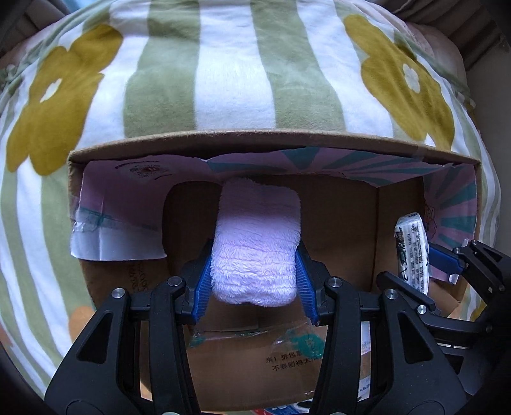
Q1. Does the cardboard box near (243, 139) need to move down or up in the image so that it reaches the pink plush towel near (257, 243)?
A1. down

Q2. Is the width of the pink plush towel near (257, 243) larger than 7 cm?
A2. nope

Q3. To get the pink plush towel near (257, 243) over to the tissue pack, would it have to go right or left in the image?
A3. right

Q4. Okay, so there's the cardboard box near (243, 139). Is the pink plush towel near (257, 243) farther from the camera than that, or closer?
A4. farther

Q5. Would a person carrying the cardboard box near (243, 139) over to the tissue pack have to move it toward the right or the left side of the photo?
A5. right

